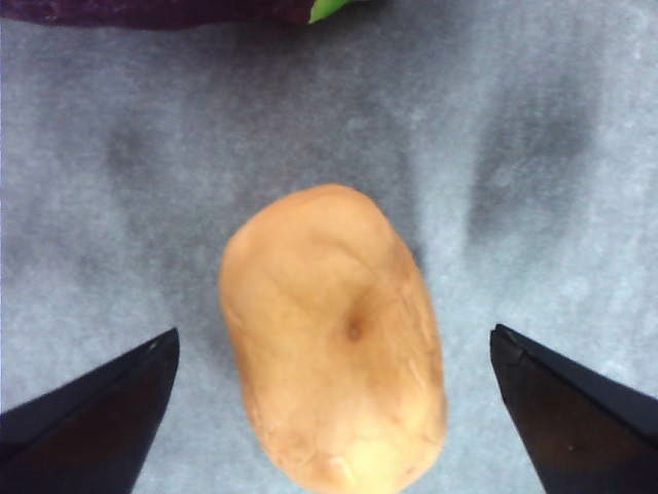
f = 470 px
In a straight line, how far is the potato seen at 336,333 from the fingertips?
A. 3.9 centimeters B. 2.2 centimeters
B.
